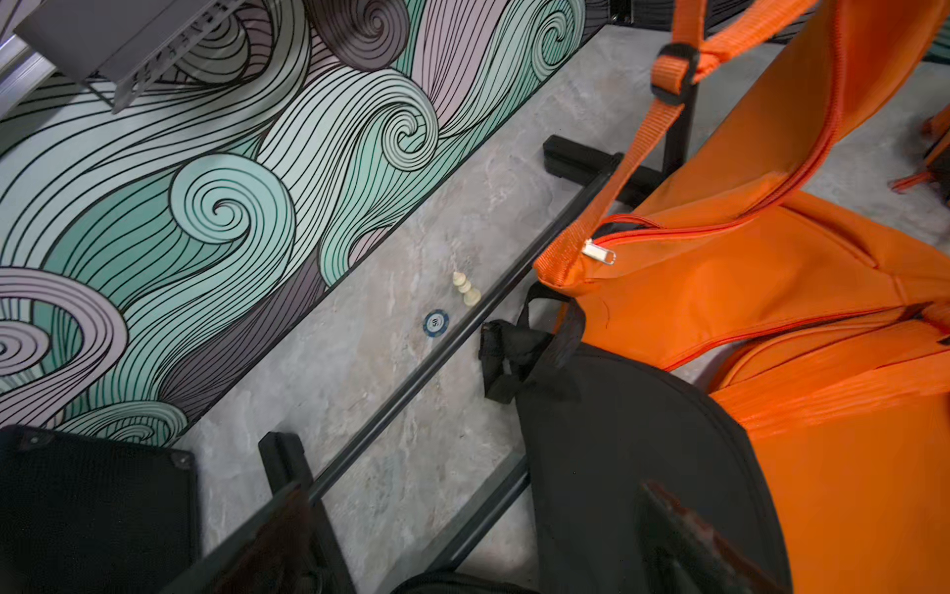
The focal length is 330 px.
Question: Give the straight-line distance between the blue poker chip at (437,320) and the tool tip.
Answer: My estimate: 15.1 in.

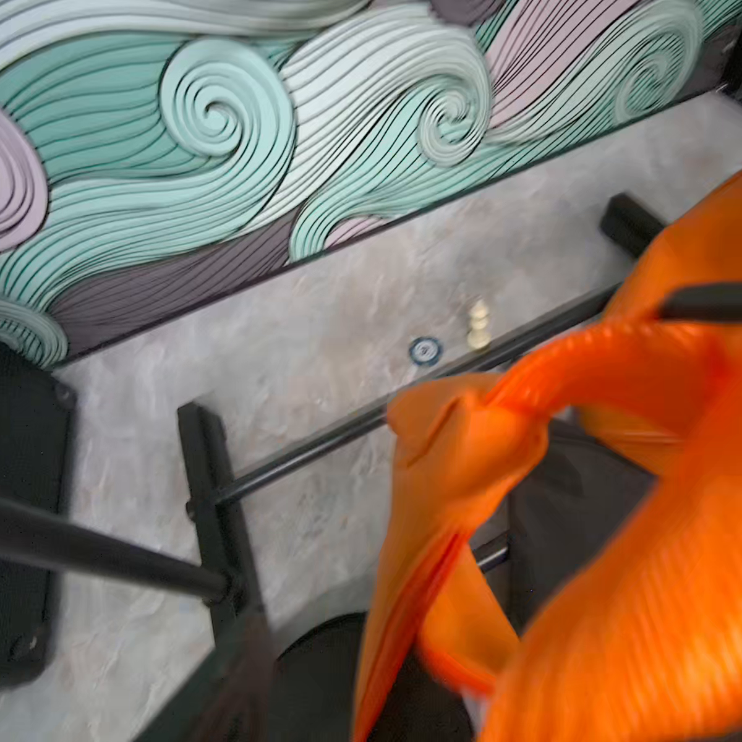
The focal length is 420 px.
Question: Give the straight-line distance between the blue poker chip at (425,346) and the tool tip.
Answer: My estimate: 16.2 in.

